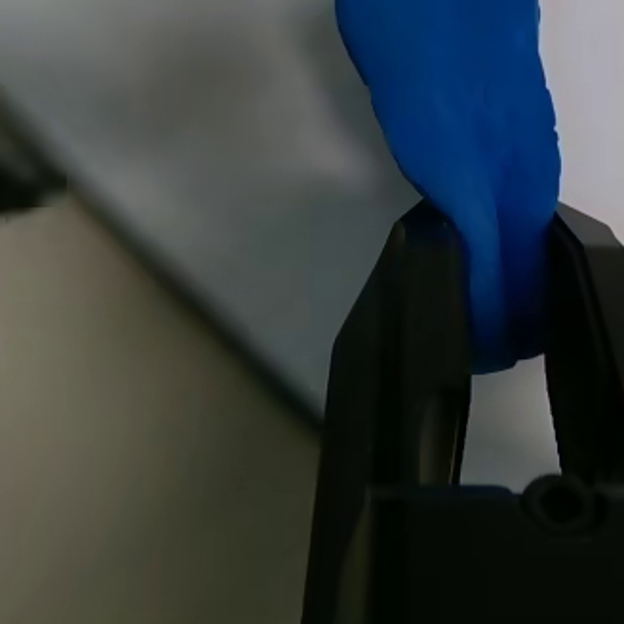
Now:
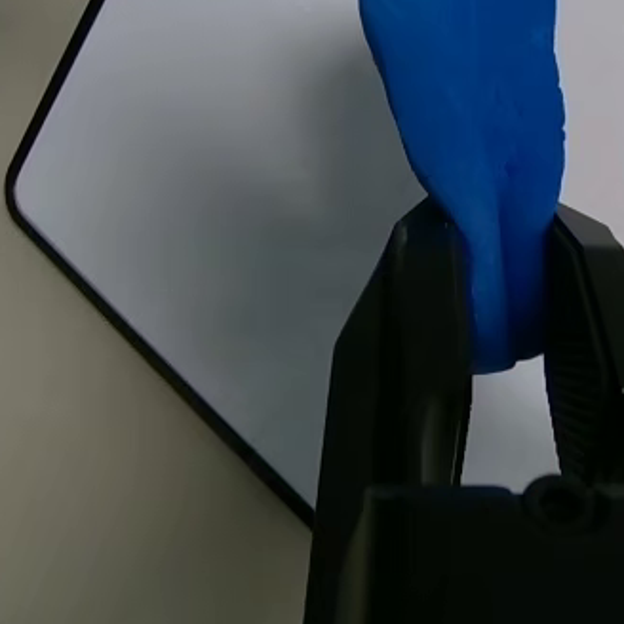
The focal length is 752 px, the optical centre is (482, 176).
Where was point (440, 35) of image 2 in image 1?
moved
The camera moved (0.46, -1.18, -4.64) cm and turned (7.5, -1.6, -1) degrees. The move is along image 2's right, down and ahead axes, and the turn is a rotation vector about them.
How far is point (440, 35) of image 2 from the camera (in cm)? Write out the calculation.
In image 1: it moved, so can't triangulate
Depth by eye ≈ 11.5 cm
